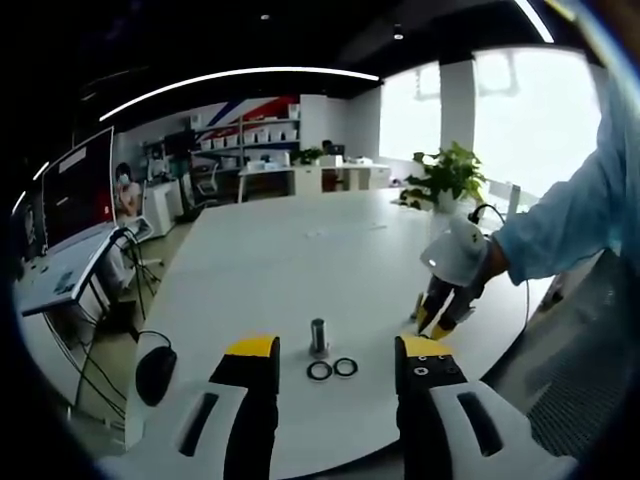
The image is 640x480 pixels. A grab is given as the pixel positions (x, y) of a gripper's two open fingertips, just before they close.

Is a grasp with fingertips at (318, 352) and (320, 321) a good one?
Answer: Yes

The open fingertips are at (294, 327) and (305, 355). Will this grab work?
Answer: No

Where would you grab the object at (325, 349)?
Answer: [[296, 339], [341, 333]]

